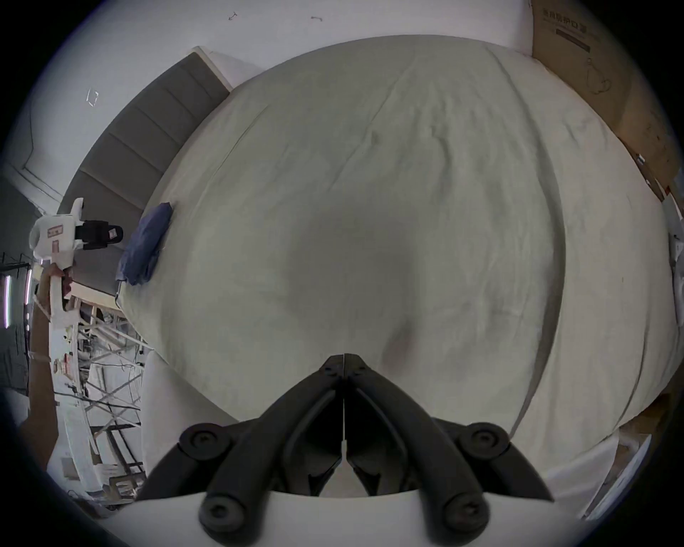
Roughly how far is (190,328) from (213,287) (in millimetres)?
69

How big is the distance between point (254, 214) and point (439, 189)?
0.195m

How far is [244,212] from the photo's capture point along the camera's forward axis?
0.221 m

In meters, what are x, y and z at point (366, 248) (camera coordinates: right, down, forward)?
(0.020, -0.021, 0.160)

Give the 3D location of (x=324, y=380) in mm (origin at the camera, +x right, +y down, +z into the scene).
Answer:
(-7, 44, 76)

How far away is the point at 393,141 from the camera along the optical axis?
0.183 m

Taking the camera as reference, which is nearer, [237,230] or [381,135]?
[381,135]

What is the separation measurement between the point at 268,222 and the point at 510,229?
0.753 feet

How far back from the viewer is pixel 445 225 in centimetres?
14.3

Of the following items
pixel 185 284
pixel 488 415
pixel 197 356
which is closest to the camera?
pixel 488 415

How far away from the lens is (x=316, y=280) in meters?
0.167

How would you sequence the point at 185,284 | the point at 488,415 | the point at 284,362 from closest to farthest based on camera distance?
the point at 488,415, the point at 284,362, the point at 185,284

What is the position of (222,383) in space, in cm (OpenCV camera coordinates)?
(-12.5, 11.6, 16.9)

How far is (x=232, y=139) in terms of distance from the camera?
0.319 meters

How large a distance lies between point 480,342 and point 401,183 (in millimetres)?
145

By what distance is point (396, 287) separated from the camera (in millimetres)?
144

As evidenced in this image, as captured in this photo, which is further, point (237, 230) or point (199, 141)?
point (199, 141)

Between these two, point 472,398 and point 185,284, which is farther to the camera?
point 185,284

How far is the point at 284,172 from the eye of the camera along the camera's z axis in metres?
0.218

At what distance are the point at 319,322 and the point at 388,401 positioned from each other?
10.1cm

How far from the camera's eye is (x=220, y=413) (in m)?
0.167

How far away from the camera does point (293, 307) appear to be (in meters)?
0.167

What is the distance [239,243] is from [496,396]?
0.279m
